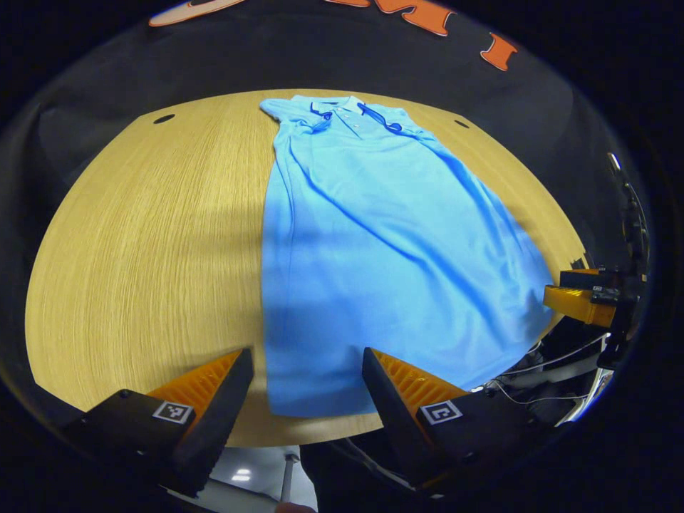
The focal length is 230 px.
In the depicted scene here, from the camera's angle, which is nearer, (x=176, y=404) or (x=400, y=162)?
(x=176, y=404)

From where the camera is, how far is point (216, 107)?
354 mm

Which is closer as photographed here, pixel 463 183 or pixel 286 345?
pixel 286 345

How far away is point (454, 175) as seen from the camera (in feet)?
1.01

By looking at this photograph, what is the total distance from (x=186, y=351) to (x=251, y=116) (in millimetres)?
441

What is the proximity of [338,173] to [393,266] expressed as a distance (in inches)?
5.60

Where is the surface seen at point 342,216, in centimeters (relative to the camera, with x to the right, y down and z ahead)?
(0.1, -4.5, 22.0)

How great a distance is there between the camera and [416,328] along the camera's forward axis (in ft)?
0.57

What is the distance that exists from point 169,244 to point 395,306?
0.712ft

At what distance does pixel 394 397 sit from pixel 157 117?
71.4cm

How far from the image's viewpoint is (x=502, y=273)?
21.9 centimetres

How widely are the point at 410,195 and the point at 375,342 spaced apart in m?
0.19

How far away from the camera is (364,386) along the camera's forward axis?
14.3cm

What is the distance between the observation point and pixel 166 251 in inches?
6.59

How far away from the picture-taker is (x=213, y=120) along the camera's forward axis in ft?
1.03

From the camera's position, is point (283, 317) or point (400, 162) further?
point (400, 162)

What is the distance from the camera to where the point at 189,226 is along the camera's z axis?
0.610 ft

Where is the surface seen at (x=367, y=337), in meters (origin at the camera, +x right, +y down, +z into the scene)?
(0.021, 0.069, 0.163)

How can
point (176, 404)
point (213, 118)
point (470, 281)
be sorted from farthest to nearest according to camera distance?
point (213, 118) > point (470, 281) > point (176, 404)

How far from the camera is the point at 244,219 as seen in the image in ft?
0.66

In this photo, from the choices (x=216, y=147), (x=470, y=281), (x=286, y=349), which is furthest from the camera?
(x=216, y=147)

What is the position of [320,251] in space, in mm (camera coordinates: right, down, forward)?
(-18, -5, 194)

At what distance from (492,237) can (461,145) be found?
0.32 m
